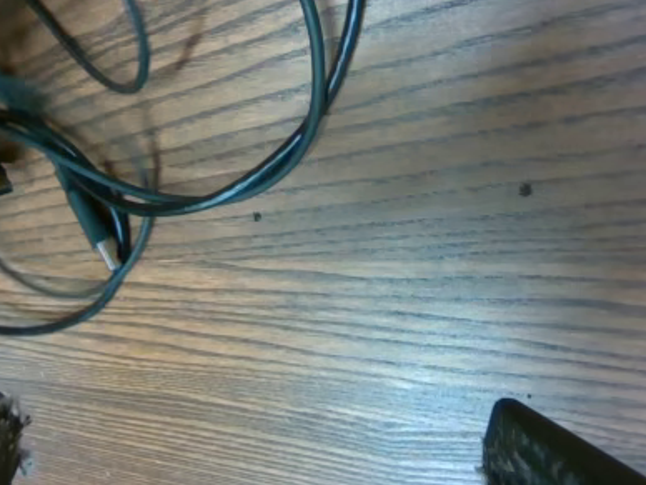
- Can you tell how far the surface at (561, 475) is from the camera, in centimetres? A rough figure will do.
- It's 8 centimetres away.
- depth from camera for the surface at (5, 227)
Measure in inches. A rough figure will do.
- The depth is 10 inches.
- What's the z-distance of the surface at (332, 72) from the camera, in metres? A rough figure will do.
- I'd say 0.18 metres.
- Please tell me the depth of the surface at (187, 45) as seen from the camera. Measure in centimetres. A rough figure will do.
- Maybe 19 centimetres.
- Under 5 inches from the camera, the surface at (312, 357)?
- no
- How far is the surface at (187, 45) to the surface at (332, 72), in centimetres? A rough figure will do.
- Around 5 centimetres, point to point.
